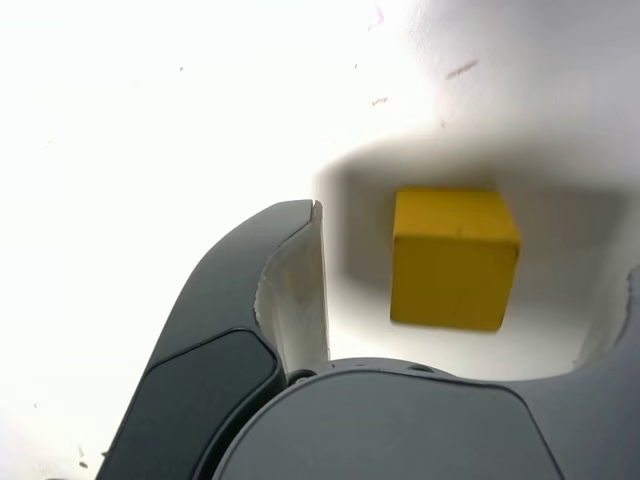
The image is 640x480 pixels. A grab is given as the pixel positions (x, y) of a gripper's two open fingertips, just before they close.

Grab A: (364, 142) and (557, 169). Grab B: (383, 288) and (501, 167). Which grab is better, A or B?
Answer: B

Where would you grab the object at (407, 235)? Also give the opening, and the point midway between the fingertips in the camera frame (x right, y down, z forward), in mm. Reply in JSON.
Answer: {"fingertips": [[367, 237], [527, 249]], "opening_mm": 62, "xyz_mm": [51, 1, 157]}

